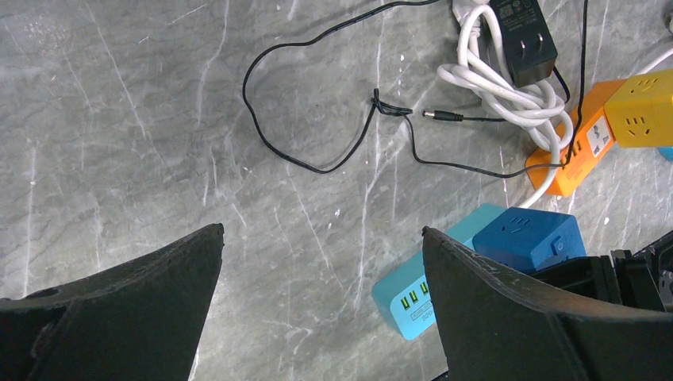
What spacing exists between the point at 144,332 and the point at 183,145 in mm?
172

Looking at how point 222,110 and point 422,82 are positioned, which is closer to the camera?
point 222,110

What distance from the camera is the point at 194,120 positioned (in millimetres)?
237

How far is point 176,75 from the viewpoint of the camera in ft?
0.752

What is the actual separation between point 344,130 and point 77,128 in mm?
183

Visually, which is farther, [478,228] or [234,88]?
[478,228]

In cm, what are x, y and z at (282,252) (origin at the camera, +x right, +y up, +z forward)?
(-4.2, -4.8, 27.5)

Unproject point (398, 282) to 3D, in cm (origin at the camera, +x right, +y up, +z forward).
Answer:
(5.5, -7.9, 29.9)

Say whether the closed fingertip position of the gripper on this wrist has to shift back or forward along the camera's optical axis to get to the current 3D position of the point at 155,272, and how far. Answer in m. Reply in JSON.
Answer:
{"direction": "back", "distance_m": 0.055}

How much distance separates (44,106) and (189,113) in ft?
0.265

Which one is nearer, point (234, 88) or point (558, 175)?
point (234, 88)

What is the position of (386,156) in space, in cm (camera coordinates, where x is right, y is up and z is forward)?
(4.4, 3.2, 30.2)

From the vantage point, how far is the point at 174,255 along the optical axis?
10.7cm

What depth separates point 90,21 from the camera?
0.207m

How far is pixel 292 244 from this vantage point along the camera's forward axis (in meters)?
0.277

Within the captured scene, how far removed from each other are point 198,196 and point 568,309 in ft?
0.757

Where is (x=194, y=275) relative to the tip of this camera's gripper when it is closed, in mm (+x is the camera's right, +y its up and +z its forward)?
(-43, -12, -30)

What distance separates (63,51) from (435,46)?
278 mm

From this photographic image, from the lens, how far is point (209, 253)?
13.4 centimetres

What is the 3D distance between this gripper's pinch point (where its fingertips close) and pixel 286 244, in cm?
13.3

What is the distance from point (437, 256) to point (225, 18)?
215mm

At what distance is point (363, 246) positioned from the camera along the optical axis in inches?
11.97

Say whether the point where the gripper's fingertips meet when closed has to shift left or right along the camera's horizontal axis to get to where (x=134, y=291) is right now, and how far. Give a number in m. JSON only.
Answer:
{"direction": "left", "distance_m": 0.044}

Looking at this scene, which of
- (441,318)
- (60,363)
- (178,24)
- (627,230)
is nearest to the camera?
(60,363)

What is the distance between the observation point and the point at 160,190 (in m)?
0.234

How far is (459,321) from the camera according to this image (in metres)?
0.105

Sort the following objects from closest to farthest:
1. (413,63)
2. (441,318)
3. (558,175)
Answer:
(441,318) < (413,63) < (558,175)
